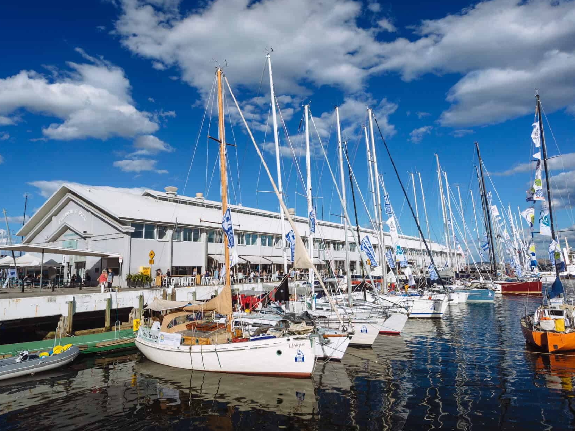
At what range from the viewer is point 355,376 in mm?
17910

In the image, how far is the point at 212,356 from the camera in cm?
1824

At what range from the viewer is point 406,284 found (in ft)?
163

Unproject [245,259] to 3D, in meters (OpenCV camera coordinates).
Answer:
(-5.09, 5.35, 46.13)

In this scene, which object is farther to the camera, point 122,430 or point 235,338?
point 235,338

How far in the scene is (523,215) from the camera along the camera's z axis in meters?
31.0

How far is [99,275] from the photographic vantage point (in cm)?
4005

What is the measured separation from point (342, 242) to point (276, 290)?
49241 millimetres

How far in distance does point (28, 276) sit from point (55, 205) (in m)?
9.67

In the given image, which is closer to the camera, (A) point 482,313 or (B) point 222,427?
(B) point 222,427

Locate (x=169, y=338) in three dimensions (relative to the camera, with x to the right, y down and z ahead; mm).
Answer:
(-6021, 6308, 19724)

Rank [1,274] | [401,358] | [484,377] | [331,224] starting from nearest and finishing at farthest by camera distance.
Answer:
1. [484,377]
2. [401,358]
3. [1,274]
4. [331,224]

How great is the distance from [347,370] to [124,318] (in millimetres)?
20476

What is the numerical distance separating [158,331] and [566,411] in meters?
18.3

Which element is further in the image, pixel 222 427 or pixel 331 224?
pixel 331 224

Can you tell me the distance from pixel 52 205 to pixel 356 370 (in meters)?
41.6

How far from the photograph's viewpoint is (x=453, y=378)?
55.8ft

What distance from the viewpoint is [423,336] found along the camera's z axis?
27.0 m

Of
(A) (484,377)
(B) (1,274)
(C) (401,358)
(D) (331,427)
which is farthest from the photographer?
(B) (1,274)

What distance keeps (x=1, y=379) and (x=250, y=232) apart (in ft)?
111

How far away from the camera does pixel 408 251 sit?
61.4m

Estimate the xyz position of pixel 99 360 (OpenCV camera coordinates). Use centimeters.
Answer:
(-1071, 828, 2203)

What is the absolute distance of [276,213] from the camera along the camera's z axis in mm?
64184
